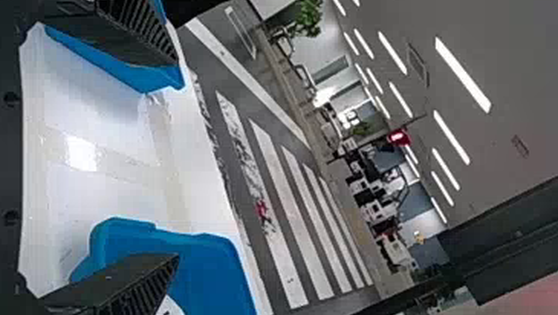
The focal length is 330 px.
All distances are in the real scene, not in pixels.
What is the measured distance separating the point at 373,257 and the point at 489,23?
519.9 centimetres

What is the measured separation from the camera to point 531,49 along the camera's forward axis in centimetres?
272.0

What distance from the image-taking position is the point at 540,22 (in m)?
2.446

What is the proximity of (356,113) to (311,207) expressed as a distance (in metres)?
3.919

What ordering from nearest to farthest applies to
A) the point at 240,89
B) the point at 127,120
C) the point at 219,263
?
the point at 219,263 < the point at 127,120 < the point at 240,89

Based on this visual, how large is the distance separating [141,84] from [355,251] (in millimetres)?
6061

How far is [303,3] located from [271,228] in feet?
20.252

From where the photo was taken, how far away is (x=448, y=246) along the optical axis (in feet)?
4.934

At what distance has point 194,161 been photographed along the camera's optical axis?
695 mm

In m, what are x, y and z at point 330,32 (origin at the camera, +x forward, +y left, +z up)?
(7.646, -1.214, 2.903)

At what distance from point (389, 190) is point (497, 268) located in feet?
26.870

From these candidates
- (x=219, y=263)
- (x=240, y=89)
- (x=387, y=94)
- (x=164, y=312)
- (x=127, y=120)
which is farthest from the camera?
(x=387, y=94)

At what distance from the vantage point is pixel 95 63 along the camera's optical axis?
21.64 inches

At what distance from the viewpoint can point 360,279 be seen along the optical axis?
5235mm

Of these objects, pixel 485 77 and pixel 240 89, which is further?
pixel 240 89

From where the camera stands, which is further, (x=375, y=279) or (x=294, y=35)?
(x=294, y=35)

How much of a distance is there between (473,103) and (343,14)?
158.16 inches

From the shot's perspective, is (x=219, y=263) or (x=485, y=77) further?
(x=485, y=77)

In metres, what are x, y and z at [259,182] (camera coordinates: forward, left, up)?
(3.326, 0.192, -0.251)

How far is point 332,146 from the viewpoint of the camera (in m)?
8.087

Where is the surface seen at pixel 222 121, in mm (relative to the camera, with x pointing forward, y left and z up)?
(3278, 546, 351)

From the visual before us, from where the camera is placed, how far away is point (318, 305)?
310.0 cm

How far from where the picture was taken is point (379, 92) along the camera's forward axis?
25.167 feet
